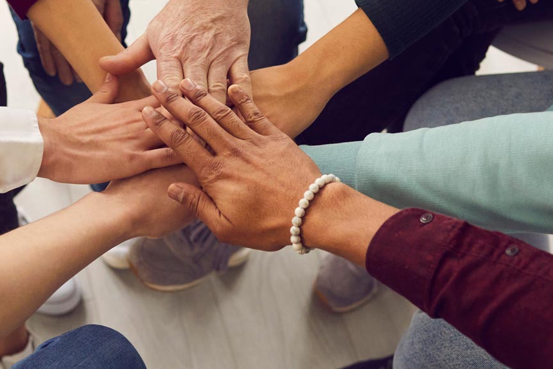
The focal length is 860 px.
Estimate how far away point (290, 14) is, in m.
1.22
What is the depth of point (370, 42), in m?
1.09
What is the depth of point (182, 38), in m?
1.07
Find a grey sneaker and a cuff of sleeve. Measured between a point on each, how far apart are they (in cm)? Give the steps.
Grey sneaker: pixel (182, 258), depth: about 133.9 cm
Cuff of sleeve: pixel (410, 252), depth: about 86.5 cm
Offset across the image: about 26.0 cm
Depth offset = 133.9 - 86.5 = 47.4 cm
Total distance = sqrt(offset across the image^2 + depth offset^2) = sqrt(26.0^2 + 47.4^2) = 54.1 cm
